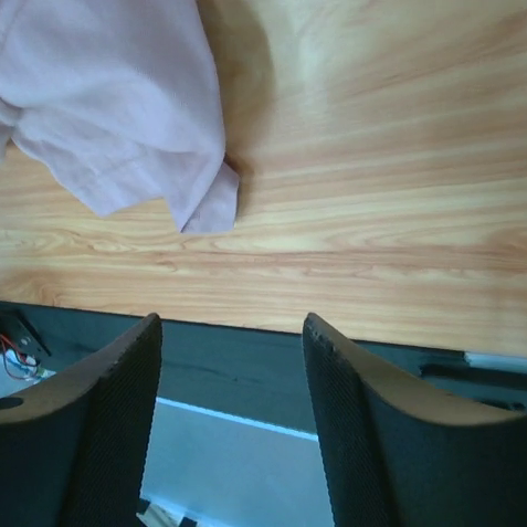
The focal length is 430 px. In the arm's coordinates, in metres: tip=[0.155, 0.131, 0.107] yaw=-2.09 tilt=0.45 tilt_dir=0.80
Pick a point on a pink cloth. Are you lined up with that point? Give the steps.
Pink cloth: pixel (102, 87)
Spot straight below the gripper: (314, 187)
Error right in the picture ~ -0.088 m
Error up in the picture ~ 0.048 m
Picture right, in the arm's axes = (cos(yaw), sin(yaw)) = (cos(-2.09), sin(-2.09)) = (-0.496, -0.868)
Picture up, in the arm's axes = (-sin(yaw), cos(yaw)) = (0.868, -0.496)
Move = error right * picture right + error up * picture up = -0.088 * (-0.496, -0.868) + 0.048 * (0.868, -0.496) = (0.085, 0.053) m
New position = tip + move = (0.155, 0.131) + (0.085, 0.053) = (0.240, 0.184) m
Distance to move = sqrt(0.085**2 + 0.053**2) = 0.100 m
Lined up (within 0.02 m)? 0.100 >= 0.02, so no
